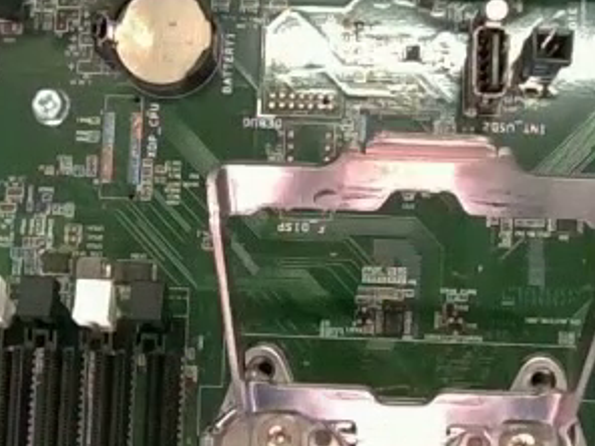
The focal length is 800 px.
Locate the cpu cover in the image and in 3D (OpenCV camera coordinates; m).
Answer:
(419, 187), at (0.025, -0.007, 0.162)

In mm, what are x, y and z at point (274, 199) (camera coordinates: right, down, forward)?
(-4, -5, 163)

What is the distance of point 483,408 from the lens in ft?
0.494

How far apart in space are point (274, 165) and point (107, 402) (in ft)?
0.188

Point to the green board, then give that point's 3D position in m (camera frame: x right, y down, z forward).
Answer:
[378, 25], at (0.017, -0.041, 0.166)

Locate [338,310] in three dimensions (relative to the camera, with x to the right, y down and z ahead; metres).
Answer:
(0.008, 0.018, 0.160)

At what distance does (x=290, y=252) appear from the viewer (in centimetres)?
16.2

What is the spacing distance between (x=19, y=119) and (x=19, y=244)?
0.026 m

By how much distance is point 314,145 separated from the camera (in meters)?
0.164

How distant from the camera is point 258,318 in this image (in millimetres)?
161

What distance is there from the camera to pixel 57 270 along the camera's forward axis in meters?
0.165

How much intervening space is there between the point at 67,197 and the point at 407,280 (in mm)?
71

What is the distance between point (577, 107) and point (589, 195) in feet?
0.061

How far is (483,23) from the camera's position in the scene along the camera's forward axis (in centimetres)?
15.4

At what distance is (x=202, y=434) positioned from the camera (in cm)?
15.7

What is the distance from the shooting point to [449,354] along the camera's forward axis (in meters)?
0.157
